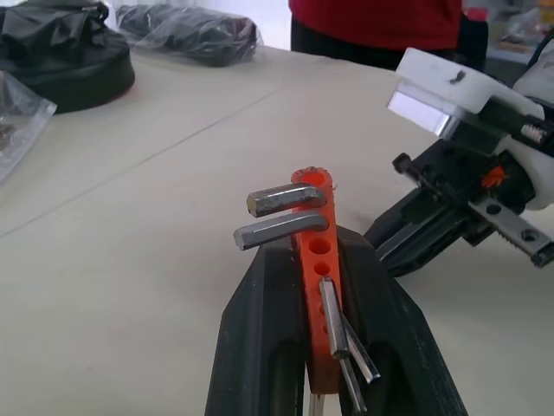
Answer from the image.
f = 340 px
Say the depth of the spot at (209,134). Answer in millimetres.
349 mm.
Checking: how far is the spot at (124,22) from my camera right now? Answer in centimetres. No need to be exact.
58 cm.
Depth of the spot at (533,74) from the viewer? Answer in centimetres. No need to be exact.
17 cm.
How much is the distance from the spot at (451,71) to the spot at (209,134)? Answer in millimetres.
261 mm.
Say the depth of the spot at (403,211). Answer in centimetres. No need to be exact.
18 cm.
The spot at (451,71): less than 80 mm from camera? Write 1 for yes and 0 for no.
0
